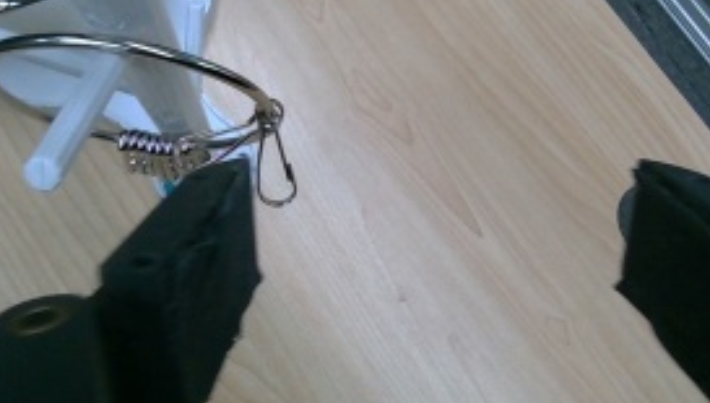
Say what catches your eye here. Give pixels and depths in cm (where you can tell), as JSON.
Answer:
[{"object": "wire ring", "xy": [120, 53]}, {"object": "small clasp", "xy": [276, 170], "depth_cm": 33.6}]

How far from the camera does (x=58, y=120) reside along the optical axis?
11.9 centimetres

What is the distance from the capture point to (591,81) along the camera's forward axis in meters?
0.375

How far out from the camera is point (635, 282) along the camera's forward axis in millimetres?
93

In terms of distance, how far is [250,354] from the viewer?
31.7cm

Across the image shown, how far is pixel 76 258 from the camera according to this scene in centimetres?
31.4

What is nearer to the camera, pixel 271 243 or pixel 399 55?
pixel 271 243

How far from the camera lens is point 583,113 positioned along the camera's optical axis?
370mm

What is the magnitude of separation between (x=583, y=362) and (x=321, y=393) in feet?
0.521

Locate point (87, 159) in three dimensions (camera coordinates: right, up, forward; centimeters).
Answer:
(-14.9, 2.4, 32.4)

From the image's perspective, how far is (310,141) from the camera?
1.123 ft

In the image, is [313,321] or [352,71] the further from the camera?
[352,71]

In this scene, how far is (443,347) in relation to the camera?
13.07 inches

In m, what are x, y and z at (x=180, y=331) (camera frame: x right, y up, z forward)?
(-0.021, -0.015, 0.070)

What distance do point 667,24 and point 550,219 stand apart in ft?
3.129

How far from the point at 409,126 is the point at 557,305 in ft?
0.472

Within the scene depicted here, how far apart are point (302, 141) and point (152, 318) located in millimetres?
279

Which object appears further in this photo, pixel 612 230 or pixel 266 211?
pixel 612 230
